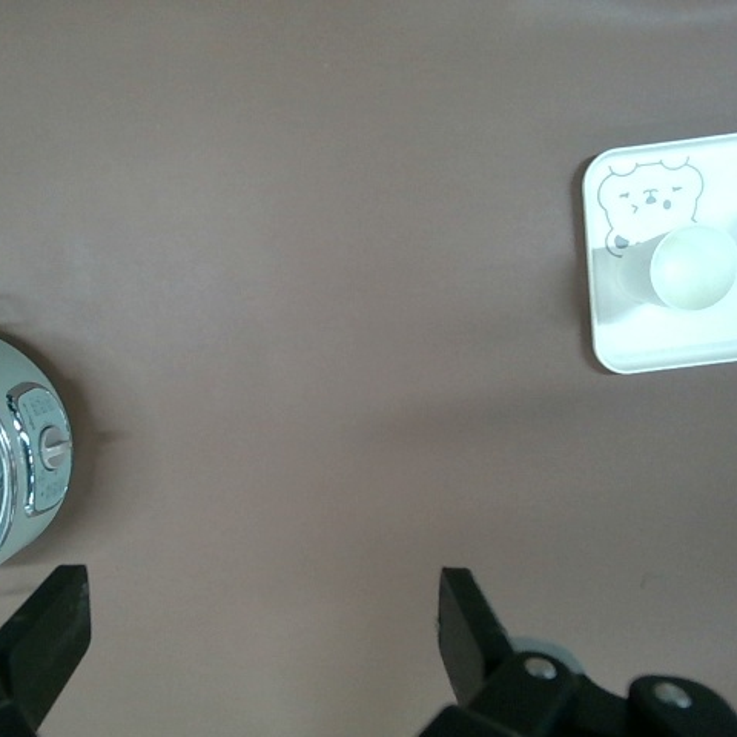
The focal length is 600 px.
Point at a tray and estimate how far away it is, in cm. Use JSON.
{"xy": [665, 346], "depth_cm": 60.0}
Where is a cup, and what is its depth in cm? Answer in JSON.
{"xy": [694, 266], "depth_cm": 52.7}
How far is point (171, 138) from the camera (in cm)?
59.6
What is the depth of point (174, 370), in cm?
62.4
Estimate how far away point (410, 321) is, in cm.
61.0
